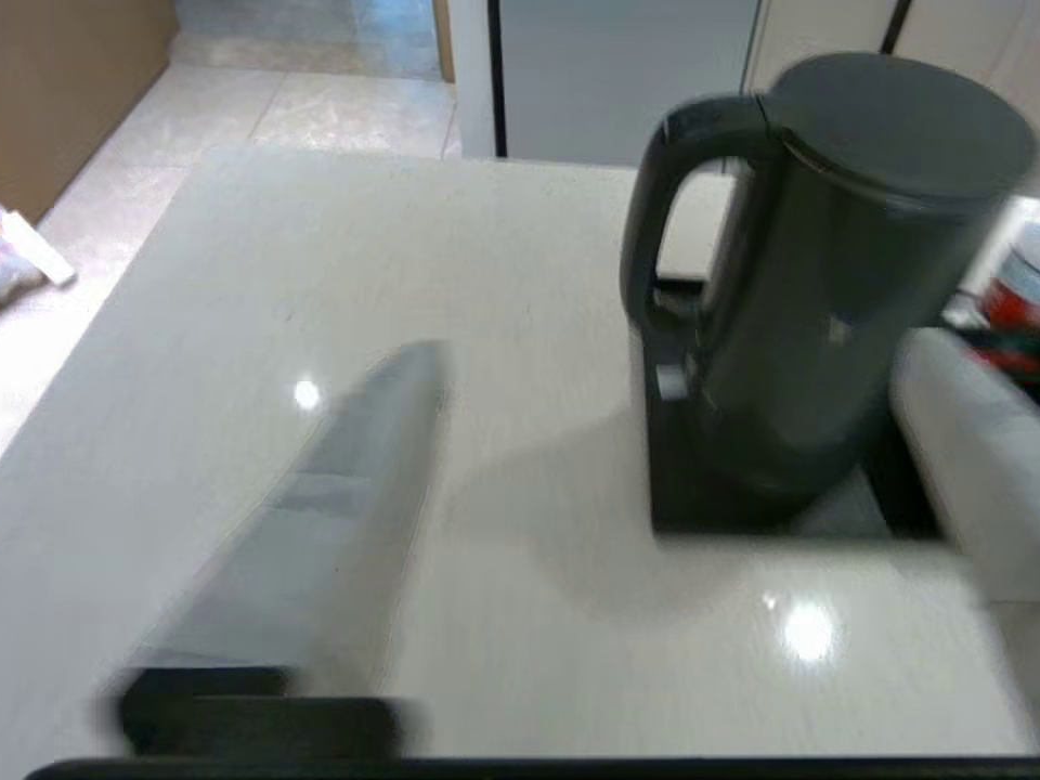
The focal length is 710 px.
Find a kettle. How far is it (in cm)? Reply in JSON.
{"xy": [847, 283], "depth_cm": 36.7}
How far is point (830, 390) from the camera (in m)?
0.43
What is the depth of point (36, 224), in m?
2.00
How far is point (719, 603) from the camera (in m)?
0.45
